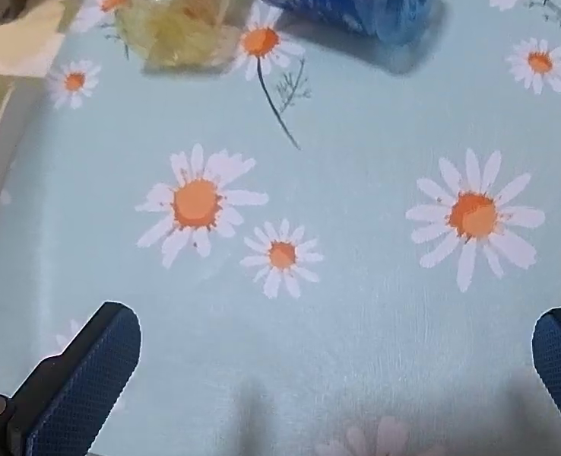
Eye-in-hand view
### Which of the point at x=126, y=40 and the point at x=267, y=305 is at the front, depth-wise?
the point at x=267, y=305

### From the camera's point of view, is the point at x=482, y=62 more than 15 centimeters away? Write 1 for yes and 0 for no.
1

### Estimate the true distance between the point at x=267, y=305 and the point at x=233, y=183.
6.3 centimeters

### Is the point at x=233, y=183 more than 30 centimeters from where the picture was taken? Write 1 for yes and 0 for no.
0

